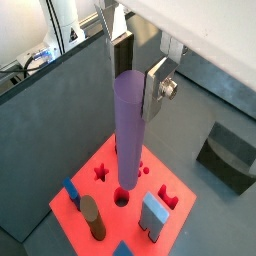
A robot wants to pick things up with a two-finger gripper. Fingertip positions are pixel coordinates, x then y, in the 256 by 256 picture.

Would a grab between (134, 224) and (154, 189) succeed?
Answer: Yes

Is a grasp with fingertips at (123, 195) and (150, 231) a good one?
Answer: No

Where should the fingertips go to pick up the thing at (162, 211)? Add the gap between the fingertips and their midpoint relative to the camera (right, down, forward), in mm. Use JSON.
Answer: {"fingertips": [[142, 233], [162, 197]], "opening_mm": 57, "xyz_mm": [46, 106, 257]}

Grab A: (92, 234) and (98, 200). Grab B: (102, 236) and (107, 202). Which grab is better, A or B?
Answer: A

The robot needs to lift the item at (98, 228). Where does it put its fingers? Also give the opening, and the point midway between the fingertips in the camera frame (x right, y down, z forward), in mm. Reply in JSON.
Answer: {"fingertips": [[79, 225], [104, 207]], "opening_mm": 45, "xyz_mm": [-54, 108, 259]}

